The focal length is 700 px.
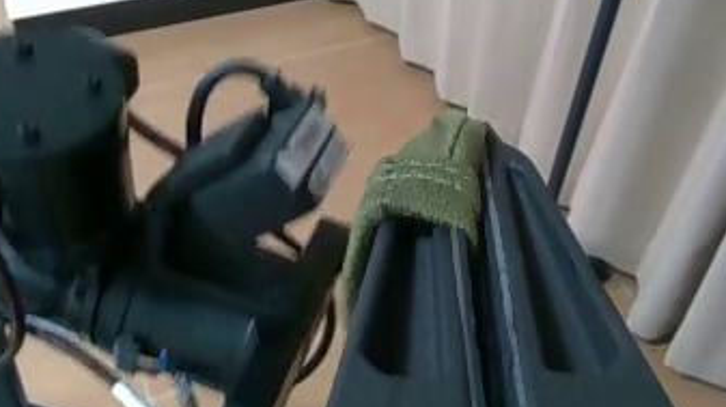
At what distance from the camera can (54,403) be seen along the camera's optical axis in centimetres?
110.4

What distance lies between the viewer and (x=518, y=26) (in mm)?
1154

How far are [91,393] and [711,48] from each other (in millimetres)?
1014

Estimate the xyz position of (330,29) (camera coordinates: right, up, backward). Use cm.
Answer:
(-7.6, 42.8, -173.5)

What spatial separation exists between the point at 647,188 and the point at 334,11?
101.1 centimetres

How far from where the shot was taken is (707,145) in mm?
915

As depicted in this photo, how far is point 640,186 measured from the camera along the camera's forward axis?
1034mm

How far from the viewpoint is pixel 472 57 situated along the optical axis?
1248mm

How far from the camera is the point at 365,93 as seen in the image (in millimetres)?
1556

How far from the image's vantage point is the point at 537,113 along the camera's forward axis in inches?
45.65

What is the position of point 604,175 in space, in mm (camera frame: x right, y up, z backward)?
(382, 44, -1092)

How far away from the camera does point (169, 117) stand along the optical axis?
5.078 feet

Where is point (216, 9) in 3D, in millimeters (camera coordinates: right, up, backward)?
(-384, 514, -1888)

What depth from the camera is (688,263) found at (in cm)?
103.5

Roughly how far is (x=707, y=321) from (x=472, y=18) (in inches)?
24.31

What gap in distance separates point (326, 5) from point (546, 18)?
32.42 inches
